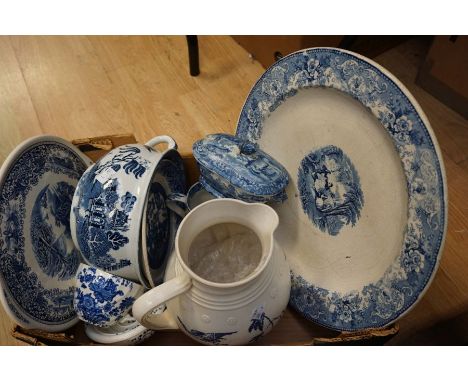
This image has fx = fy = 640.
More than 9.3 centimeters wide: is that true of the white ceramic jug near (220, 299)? Yes
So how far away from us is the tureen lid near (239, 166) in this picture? Looks like 97.9 centimeters.
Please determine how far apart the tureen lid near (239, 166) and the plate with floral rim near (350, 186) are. It comes to 17.3 centimeters.
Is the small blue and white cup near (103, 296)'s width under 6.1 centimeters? No
